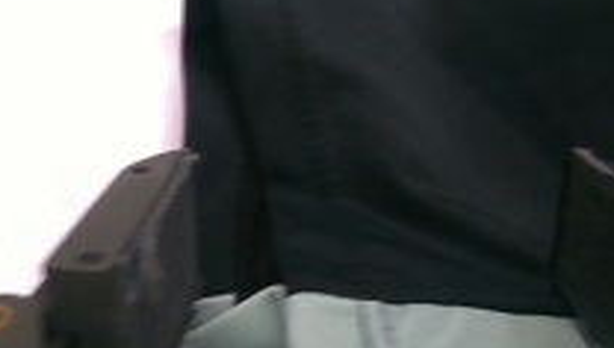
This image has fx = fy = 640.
[request] How far is it from the surface at [574, 72] over to the surface at [405, 154]? Measure in cm. Roughly is fine.
[reply] About 6 cm.
[request] Give an estimate of the distance between the surface at [532, 119] and the surface at [187, 107]. Measure in cm. Roughly is fine.
[reply] About 7 cm.
[request] Has the surface at [311, 72] got more than 8 cm of space between it and the camera?
[reply] Yes.
[request] How far is the surface at [532, 119] from me, looking through this camera? Measure in cm. Roughly is fine.
[reply] About 14 cm.
